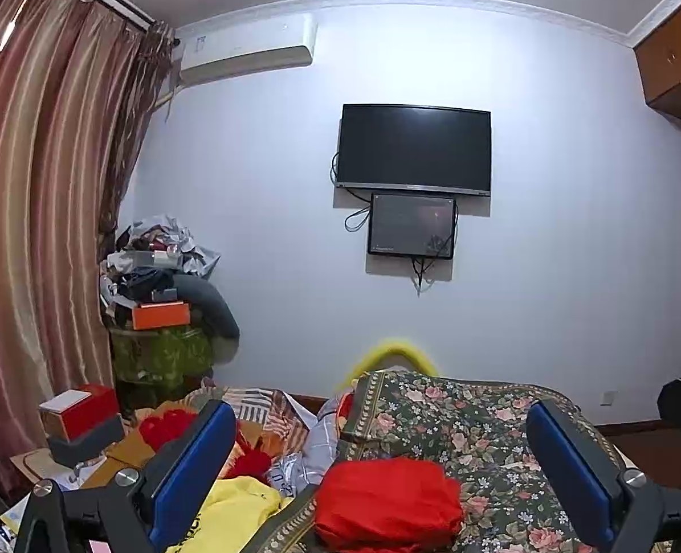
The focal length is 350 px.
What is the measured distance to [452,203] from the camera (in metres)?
1.52

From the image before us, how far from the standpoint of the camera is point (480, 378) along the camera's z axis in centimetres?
162.0

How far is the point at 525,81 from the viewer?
4.810 feet

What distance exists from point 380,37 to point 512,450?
196.9cm

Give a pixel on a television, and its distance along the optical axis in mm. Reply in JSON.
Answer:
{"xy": [415, 148], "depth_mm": 1541}

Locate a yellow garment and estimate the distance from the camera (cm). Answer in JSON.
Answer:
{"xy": [227, 529], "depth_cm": 41.5}

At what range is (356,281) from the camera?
170.7cm

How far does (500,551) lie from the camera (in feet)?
1.18

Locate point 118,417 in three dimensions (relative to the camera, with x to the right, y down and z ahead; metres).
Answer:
(-0.785, 0.461, 0.963)

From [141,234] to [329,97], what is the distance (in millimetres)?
1210

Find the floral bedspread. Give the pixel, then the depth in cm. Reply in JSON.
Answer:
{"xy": [494, 552], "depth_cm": 36.1}

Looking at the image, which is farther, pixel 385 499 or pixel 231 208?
pixel 231 208

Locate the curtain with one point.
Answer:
(10, 222)

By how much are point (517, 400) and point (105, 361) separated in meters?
1.80

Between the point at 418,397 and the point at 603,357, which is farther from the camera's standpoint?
the point at 603,357

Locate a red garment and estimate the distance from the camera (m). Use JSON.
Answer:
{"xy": [389, 510], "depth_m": 0.463}

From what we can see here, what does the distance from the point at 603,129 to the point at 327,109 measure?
59.37 inches

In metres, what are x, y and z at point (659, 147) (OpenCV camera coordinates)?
(1.828, -0.830, 1.313)

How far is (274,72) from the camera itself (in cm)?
172.3

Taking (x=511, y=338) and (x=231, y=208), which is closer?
(x=511, y=338)

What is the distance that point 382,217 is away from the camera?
5.191 feet

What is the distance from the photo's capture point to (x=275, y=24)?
155.9 cm
